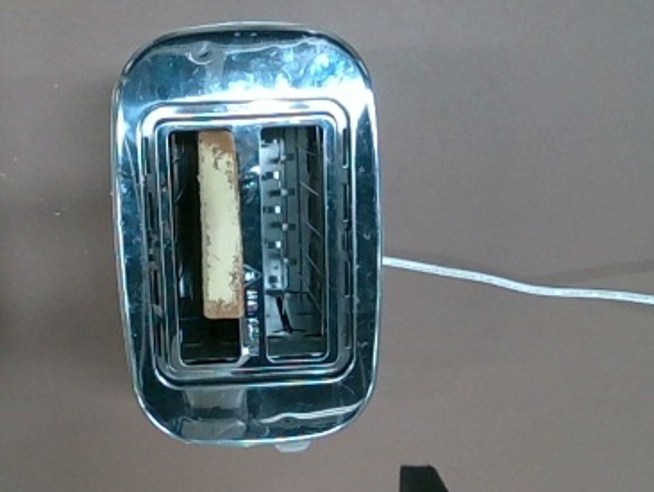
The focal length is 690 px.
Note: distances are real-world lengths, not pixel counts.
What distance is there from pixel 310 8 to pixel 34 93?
23.4 centimetres

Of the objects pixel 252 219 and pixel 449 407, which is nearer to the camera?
pixel 252 219

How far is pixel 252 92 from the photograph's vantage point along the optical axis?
1.245 ft

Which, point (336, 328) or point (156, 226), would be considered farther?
point (336, 328)

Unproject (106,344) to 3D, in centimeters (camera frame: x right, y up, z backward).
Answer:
(-19.0, -8.5, -58.0)

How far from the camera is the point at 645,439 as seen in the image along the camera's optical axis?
26.27 inches

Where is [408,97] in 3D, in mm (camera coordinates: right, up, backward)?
(65, 123, -579)

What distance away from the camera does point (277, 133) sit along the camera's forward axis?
434 millimetres

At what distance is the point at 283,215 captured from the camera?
472 millimetres

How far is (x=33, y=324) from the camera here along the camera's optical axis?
1.863ft

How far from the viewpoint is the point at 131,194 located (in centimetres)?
38.4

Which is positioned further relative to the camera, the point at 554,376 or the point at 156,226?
the point at 554,376

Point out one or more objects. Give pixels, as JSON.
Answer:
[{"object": "white cord", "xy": [560, 290]}]

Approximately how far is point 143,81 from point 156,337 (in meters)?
0.149

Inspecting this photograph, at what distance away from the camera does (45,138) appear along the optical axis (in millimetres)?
542

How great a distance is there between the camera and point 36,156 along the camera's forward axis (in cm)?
54.3

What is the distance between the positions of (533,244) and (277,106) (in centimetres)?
31.9

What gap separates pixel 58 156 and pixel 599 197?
0.458 metres
